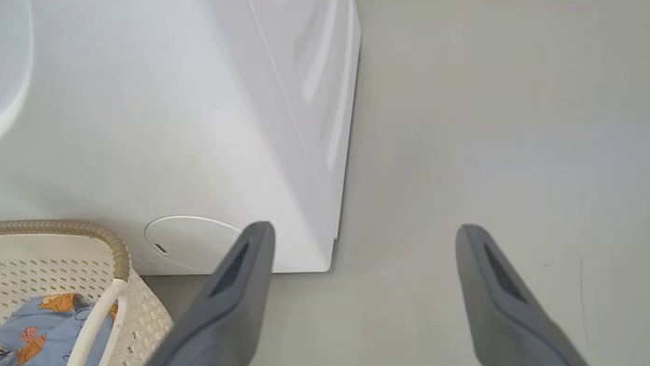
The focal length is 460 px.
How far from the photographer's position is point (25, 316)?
511 mm

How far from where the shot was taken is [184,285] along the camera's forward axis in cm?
51.1

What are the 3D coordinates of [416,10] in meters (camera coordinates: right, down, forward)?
(0.147, -0.278, 0.720)

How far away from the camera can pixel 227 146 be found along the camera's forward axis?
1.049ft

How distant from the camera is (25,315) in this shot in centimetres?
51.3

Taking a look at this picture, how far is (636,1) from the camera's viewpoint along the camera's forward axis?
2.010 ft

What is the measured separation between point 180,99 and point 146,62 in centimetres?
3.1

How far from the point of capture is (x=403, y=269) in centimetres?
45.7

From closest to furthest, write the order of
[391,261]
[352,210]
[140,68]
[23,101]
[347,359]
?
[140,68]
[23,101]
[347,359]
[391,261]
[352,210]

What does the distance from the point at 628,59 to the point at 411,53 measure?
282 millimetres

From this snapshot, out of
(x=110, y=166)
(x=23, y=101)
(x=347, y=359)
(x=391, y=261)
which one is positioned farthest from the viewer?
(x=391, y=261)

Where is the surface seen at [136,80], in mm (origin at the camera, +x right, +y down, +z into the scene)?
(-114, -62, 280)

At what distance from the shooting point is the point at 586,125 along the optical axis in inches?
19.96

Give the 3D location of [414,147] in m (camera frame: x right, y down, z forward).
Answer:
(0.108, -0.043, 0.548)

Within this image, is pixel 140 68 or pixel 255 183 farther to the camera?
pixel 255 183

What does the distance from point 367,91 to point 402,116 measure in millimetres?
72

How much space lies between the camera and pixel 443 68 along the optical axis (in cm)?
62.2

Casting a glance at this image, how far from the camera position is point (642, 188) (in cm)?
44.3

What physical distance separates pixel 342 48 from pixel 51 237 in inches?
14.29

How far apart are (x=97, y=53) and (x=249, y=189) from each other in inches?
5.57

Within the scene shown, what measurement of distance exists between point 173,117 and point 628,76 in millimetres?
532

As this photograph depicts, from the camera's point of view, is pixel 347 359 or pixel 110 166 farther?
pixel 347 359

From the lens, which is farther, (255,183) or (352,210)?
(352,210)
